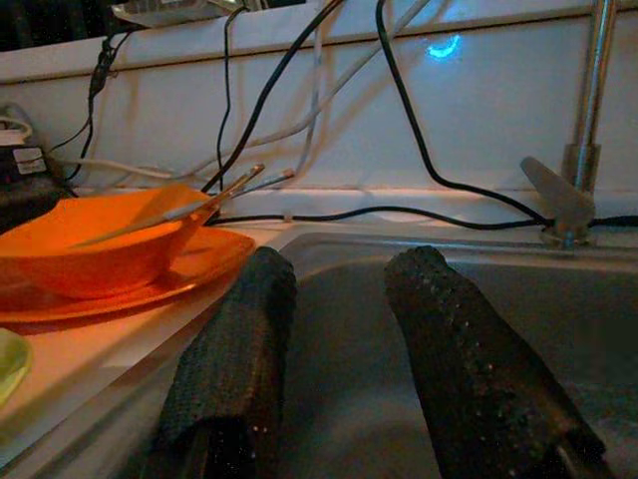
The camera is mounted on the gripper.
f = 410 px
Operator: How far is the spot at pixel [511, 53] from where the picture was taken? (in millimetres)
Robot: 360 millimetres
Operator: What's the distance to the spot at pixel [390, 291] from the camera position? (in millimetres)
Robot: 105 millimetres
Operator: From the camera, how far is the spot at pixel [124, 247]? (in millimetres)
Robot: 257 millimetres
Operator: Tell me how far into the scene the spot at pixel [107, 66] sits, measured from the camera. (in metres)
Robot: 0.460 metres
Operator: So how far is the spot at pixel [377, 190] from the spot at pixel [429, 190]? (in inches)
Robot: 2.2 inches
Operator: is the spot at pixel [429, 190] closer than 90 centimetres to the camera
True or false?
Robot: True
